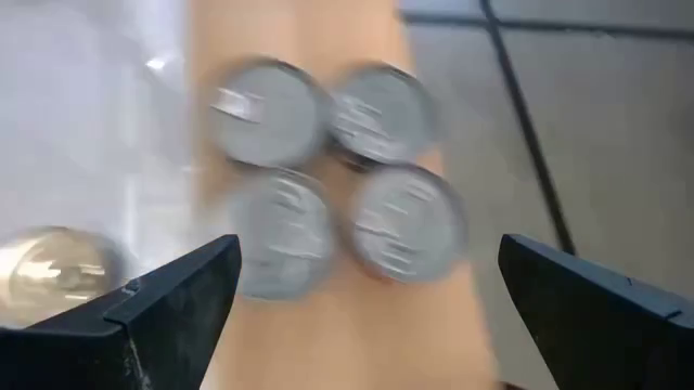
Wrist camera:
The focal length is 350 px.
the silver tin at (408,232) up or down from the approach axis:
Down.
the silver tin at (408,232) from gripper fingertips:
5.5 in.
